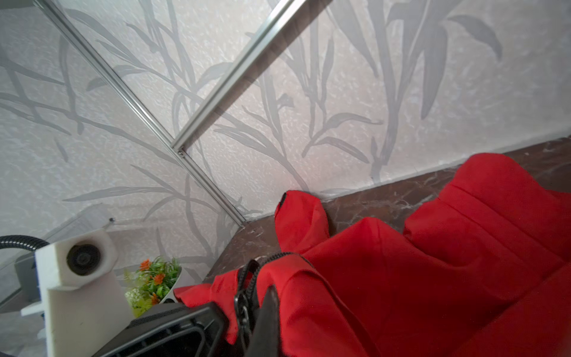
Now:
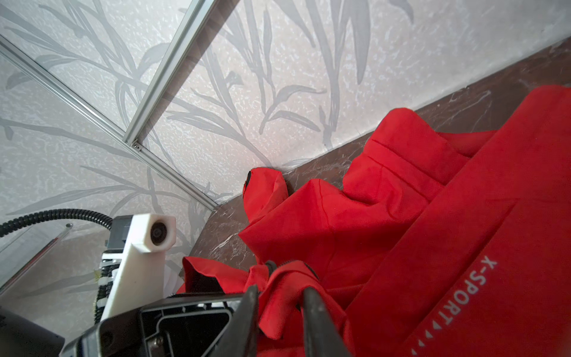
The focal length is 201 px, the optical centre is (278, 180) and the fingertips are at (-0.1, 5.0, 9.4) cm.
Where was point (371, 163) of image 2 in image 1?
[451, 212]
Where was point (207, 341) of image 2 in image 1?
out of view
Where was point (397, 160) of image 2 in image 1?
[491, 216]
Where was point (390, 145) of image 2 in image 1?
[480, 196]
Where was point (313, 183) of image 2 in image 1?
[369, 222]
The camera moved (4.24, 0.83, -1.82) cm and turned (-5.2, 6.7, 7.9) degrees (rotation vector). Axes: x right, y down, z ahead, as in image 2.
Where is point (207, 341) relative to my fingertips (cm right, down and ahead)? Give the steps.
Same point in image 1: out of view, so can't triangulate
Estimated depth ≈ 15.0 cm
Right of the camera ≈ -5.3 cm
Down from the camera ≈ 11.3 cm
Offset = (right, down, depth) - fingertips = (-5.3, 11.3, 15.0) - (-0.1, 5.0, 9.4) = (-5.2, 6.3, 5.6) cm
Would closing now pinch that exact spot? no
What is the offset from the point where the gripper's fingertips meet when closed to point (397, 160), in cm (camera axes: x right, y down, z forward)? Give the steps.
Same point in image 1: (491, 216)
Lens distortion: small
Corrected for the turn = (491, 216) rotated by (5.2, -6.7, -7.9) degrees = (447, 170)
Shift in x = 447 - 397 = 50 px
Pixels from centre = 447 - 278 = 169 px
Depth = (focal length * move right - pixels from centre * move ahead) / shift = (201 * 4.24 - 169 * (-1.82)) / 50 = (852.24 - (-307.58)) / 50 = 1159.82 / 50 = 23.2 cm
Right of the camera ≈ 13.8 cm
Down from the camera ≈ -2.1 cm
Offset = (right, down, depth) - fingertips = (13.8, -2.1, 23.2) - (-0.1, 5.0, 9.4) = (13.9, -7.1, 13.8) cm
Would closing now pinch that exact spot? no
